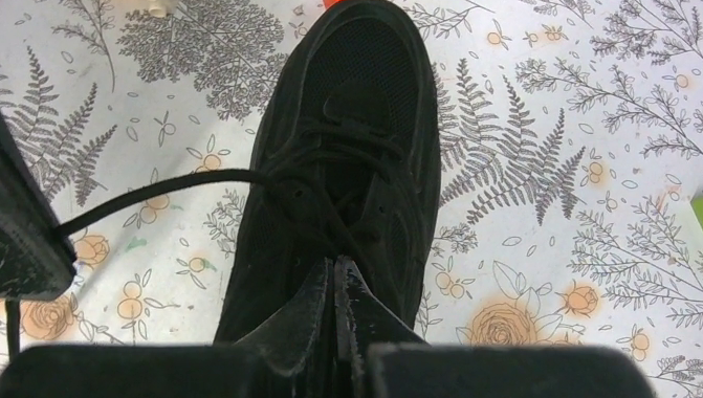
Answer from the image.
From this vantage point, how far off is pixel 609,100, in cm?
approximately 30.3 centimeters
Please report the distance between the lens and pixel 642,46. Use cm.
approximately 31.4 centimeters
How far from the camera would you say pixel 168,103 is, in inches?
approximately 10.3 inches
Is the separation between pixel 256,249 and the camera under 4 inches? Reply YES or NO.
NO
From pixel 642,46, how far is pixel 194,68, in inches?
approximately 11.6 inches
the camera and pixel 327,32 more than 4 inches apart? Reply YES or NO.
YES
